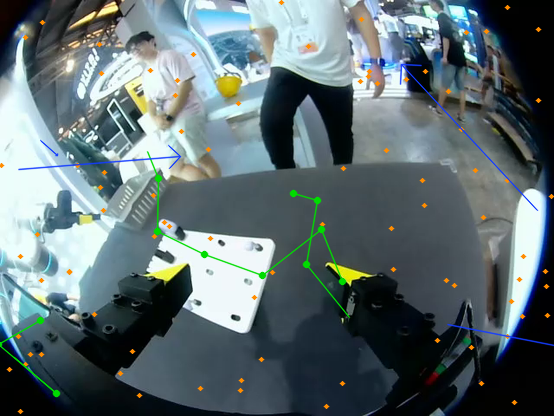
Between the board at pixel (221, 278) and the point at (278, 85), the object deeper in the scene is the point at (278, 85).
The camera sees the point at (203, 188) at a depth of 0.500 m.
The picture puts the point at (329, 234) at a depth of 0.271 m.
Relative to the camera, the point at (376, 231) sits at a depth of 0.240 m.
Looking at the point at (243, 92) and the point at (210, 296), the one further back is the point at (243, 92).
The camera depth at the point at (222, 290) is 0.268 m.
